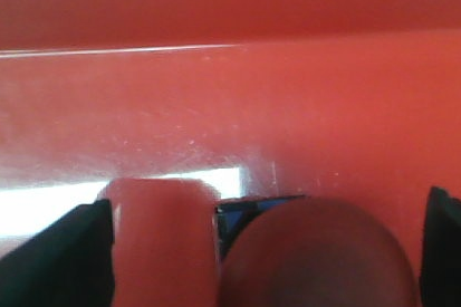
**What's the distance to the red tray at (367, 69) from the camera position?
[a] 7.0 in
[b] 13.7 in**
a

**Give me the in-plane correction for aiming the gripper at the red tray at (367, 69).
[a] 1.3 in left, 0.9 in down
[b] 1.3 in right, 0.9 in down
[c] 1.3 in right, 0.9 in up
[d] 1.3 in left, 0.9 in up**
c

